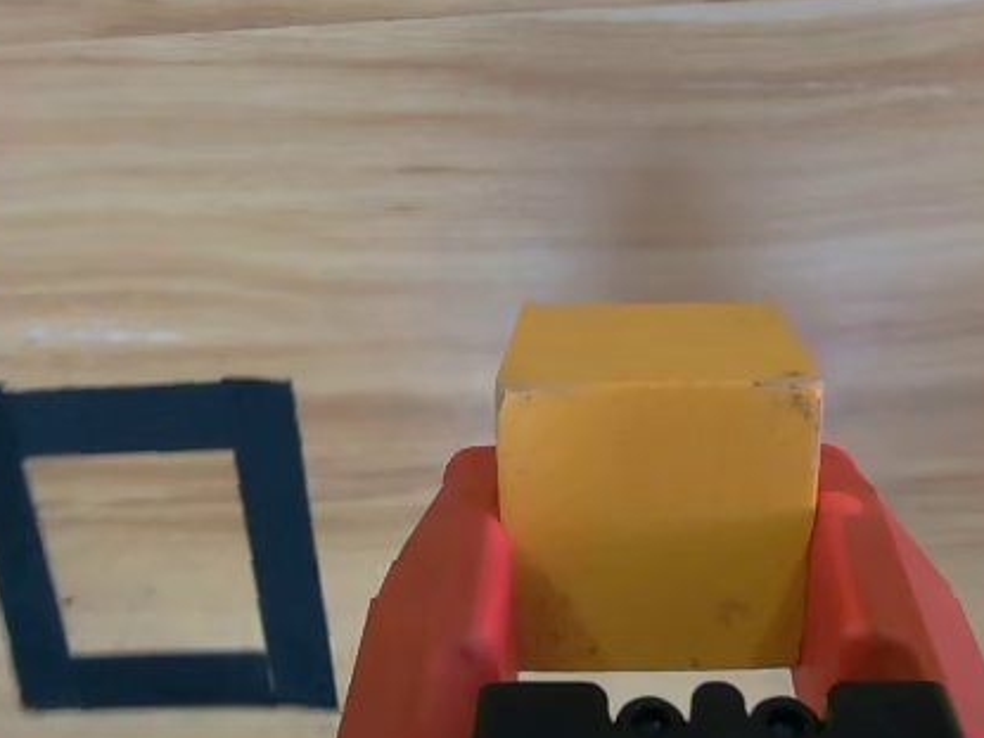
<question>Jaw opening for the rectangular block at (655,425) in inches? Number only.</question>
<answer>1.6</answer>
